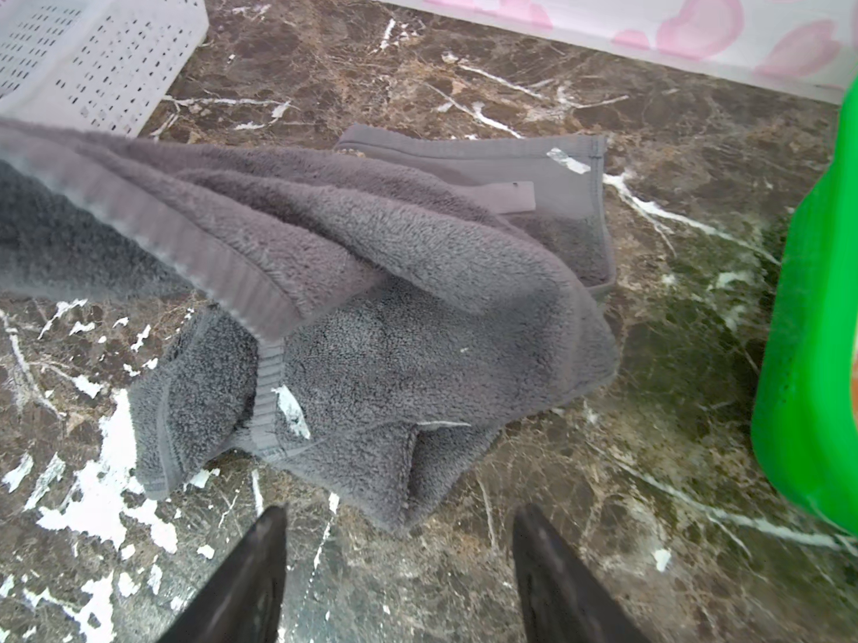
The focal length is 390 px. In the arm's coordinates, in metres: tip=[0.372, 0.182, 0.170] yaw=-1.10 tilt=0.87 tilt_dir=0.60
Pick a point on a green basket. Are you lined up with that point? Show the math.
Green basket: at (826, 281)
Spot straight below the gripper: (429, 497)
Offset right in the picture: about 0.173 m
Offset up in the picture: about 0.080 m
Picture right, in the arm's axes = (cos(yaw), sin(yaw)) = (cos(-1.10), sin(-1.10)) = (0.454, -0.891)
Picture up, in the arm's axes = (-sin(yaw), cos(yaw)) = (0.891, 0.454)
Move = offset right * picture right + offset up * picture up = 0.173 * (0.454, -0.891) + 0.080 * (0.891, 0.454) = (0.150, -0.118) m
New position = tip + move = (0.372, 0.182) + (0.150, -0.118) = (0.522, 0.064) m
Distance to move = sqrt(0.150^2 + (-0.118)^2) = 0.191 m
Lined up (within 0.02 m)? 0.191 >= 0.02, so no
